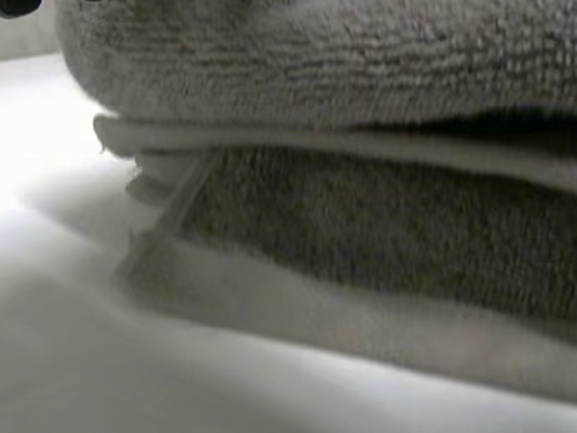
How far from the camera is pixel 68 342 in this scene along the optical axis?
16.5 cm

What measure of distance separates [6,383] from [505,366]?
108 mm

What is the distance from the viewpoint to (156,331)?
0.557 feet

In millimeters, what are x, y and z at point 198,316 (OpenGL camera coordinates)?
(-23, -26, -177)

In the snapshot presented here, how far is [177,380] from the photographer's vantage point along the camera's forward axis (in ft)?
0.49

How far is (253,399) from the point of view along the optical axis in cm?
14.4

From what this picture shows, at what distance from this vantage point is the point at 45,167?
301 mm

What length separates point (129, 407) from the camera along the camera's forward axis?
0.14 metres

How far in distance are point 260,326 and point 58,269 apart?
0.07 meters

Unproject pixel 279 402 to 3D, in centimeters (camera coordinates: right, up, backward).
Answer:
(-0.2, -3.9, -14.3)

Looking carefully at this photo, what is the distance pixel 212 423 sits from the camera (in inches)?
5.37

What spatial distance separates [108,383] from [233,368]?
2.7 cm

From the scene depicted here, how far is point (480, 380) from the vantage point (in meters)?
0.15

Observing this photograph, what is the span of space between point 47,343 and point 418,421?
3.49 inches

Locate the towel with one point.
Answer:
(439,32)
